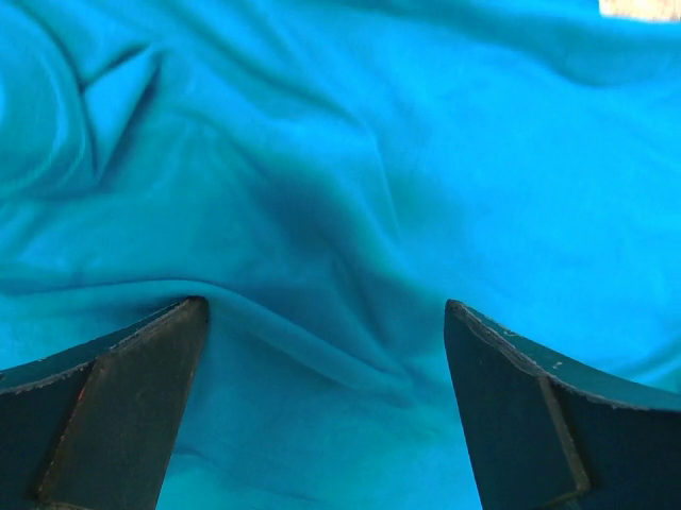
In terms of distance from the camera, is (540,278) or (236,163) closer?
(236,163)

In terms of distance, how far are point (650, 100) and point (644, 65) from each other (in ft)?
0.074

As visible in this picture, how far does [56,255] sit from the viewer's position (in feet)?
0.426

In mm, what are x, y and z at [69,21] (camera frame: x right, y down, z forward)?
(-83, -73, 126)

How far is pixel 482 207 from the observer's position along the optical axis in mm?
195

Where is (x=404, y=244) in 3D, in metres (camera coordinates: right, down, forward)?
(0.028, -0.006, 0.180)

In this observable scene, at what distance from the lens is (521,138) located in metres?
0.202

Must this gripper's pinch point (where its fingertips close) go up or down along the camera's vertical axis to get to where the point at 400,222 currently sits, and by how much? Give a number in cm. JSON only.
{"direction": "up", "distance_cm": 3.3}

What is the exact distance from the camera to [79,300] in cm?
13.3

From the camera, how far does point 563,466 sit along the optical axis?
6.9 centimetres

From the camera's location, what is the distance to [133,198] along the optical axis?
0.138 m

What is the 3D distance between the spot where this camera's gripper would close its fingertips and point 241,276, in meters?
0.032

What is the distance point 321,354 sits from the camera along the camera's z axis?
16.8cm

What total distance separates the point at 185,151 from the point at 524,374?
12.4 cm

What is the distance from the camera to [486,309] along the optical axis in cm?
20.1

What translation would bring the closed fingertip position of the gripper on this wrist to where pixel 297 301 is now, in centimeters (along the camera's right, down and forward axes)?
(-1.0, -0.1, 1.4)

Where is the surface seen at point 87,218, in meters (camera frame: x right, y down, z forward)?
(-0.081, -0.013, 0.134)

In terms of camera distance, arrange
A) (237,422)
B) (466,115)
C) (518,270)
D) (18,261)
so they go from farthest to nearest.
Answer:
(518,270)
(466,115)
(237,422)
(18,261)

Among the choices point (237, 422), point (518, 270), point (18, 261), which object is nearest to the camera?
point (18, 261)

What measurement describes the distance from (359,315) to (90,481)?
0.110 meters

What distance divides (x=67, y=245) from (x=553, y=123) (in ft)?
0.721

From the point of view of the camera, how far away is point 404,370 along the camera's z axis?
0.186 meters

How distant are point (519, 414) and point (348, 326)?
0.092m

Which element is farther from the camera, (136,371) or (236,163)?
(236,163)

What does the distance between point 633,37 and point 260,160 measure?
203 mm

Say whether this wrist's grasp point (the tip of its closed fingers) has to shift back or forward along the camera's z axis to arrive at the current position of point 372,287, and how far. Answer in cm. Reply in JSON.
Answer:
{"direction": "forward", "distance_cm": 2.5}

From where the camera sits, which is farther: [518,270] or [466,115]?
[518,270]
